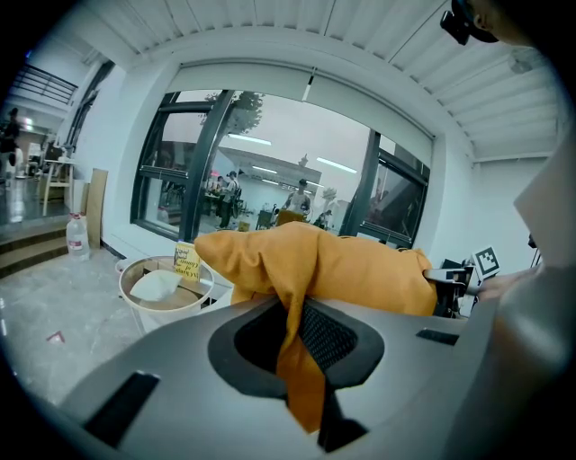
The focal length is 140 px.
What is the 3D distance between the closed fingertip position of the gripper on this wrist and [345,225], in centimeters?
138.1

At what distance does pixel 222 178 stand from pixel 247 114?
726mm

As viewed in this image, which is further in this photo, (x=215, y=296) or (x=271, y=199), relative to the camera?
(x=271, y=199)

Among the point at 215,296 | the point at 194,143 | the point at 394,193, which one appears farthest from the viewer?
the point at 394,193

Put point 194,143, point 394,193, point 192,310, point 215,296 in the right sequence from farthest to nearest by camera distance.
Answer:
point 394,193 > point 194,143 > point 215,296 > point 192,310

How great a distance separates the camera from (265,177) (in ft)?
4.18

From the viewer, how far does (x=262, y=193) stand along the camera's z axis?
4.286 ft

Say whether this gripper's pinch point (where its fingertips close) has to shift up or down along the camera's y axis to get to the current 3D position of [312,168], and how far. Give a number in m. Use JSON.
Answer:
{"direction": "up", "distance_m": 0.654}

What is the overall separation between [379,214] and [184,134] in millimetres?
2306

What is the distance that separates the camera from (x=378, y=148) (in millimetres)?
1137

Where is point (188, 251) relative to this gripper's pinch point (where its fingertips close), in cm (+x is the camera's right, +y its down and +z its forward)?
(-59.8, 7.5, 57.7)

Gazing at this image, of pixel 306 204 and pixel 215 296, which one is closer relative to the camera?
pixel 215 296

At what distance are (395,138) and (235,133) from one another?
5.427ft

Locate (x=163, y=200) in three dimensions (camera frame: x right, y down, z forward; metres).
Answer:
(-1.497, -0.341, 1.260)

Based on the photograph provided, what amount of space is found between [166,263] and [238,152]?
1184mm

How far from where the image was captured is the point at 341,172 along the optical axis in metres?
1.26

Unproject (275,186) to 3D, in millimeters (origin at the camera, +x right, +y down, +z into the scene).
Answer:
(-129, -422, 1293)

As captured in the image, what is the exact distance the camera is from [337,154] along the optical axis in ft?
4.03

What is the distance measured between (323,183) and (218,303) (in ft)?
4.29

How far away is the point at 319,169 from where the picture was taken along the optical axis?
1.26m

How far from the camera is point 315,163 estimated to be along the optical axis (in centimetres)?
124.7

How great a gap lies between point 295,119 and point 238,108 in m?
0.63

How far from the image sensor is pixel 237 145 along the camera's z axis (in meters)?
1.20

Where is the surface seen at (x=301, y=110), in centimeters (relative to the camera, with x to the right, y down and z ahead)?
(13.2, -122.5, 112.3)

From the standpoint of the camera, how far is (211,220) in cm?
135.1

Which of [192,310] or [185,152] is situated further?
[185,152]

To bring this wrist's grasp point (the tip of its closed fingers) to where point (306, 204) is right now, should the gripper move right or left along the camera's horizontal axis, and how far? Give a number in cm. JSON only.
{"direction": "right", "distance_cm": 16.5}
